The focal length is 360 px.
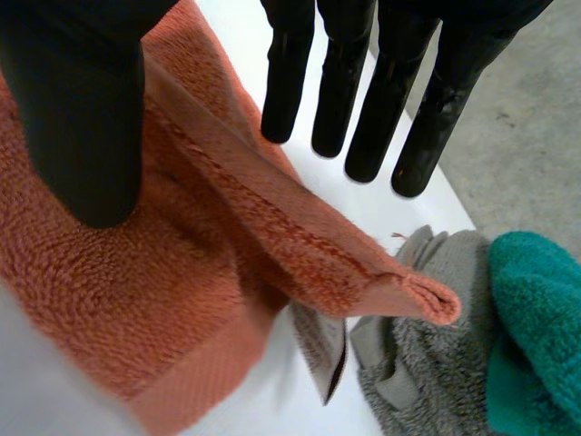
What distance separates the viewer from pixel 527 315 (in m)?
0.147

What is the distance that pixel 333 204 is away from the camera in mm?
253

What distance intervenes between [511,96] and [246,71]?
1.357 ft

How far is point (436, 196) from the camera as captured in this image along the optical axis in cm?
46.4

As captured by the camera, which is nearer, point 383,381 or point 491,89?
point 383,381

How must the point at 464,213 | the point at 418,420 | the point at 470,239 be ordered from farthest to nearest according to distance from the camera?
the point at 464,213
the point at 470,239
the point at 418,420

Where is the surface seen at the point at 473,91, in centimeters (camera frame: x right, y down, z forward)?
(26.4, -17.6, 50.5)

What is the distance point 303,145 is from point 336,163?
0.129 feet

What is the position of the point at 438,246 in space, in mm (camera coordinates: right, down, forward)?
(125, 26, 296)

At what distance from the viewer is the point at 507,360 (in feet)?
0.520

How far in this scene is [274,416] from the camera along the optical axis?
0.146m

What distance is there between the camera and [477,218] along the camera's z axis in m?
0.551

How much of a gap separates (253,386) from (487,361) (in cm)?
10.8

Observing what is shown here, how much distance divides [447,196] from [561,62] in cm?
21.3

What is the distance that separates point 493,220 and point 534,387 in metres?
0.461

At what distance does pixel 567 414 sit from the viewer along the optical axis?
0.118 meters

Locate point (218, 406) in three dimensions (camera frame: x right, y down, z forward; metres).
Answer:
(-0.025, 0.070, 0.131)

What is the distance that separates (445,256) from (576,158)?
368 millimetres

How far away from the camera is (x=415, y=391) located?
172 millimetres

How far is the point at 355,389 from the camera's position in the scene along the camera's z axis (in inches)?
7.31

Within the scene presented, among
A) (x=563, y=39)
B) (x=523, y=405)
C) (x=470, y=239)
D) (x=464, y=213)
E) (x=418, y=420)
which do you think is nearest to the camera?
(x=523, y=405)

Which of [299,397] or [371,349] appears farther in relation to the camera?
[371,349]

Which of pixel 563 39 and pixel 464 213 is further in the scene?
pixel 464 213
